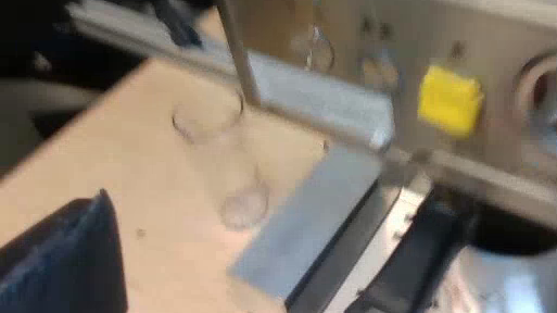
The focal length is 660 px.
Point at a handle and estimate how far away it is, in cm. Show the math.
Location: (389, 308)
Edge pixels: (390, 257), (436, 290)
Span in pixels = √((436 - 390)² + (290 - 257)²) = 57 px
Real span ≈ 2.3 cm
Depth = focal length · real span / span in pixels = 660 · 2.3 / 57 = 26.6 cm
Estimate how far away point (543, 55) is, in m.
0.195
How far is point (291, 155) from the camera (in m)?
0.605
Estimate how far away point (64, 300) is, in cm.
8.5
